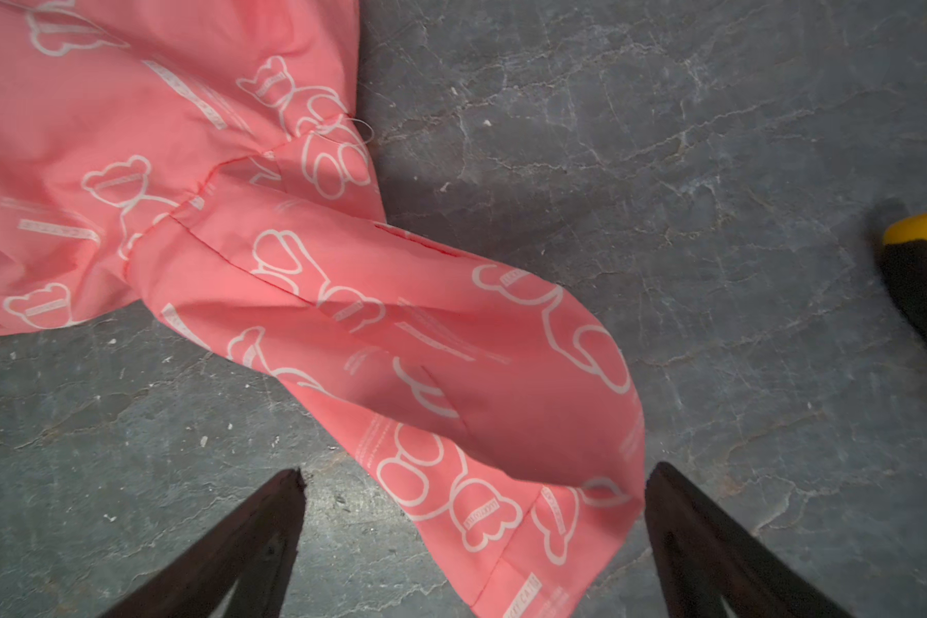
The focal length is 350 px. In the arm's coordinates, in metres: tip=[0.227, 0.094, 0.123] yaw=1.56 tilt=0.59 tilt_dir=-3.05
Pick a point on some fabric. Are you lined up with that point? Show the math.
Fabric: pixel (181, 185)
Where the gripper would land: (485, 417)
Error right in the picture ≈ -0.157 m
Error up in the picture ≈ 0.115 m
Picture right, in the arm's axes = (cos(yaw), sin(yaw)) = (cos(1.56), sin(1.56)) = (0.011, 1.000)
Picture up, in the arm's axes = (-sin(yaw), cos(yaw)) = (-1.000, 0.011)
Move = error right * picture right + error up * picture up = -0.157 * (0.011, 1.000) + 0.115 * (-1.000, 0.011) = (-0.117, -0.156) m
Goal = tip + move = (0.227, 0.094) + (-0.117, -0.156) = (0.110, -0.062) m
Distance to move = sqrt((-0.117)^2 + (-0.156)^2) = 0.195 m
Lined up (within 0.02 m)? 0.195 >= 0.02, so no
